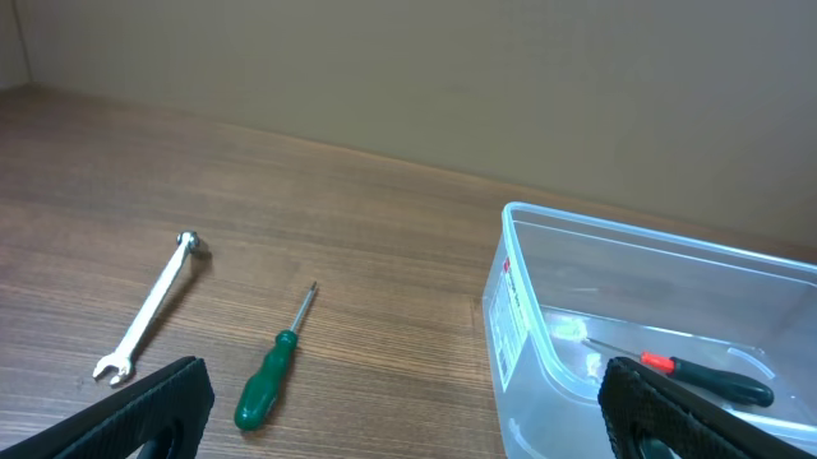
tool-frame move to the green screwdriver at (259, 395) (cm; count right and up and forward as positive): -8.8, -12.3, 10.6
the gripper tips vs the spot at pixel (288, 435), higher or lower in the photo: higher
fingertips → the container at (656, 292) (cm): 36.3
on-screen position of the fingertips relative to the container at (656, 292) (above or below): below
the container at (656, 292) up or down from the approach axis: down
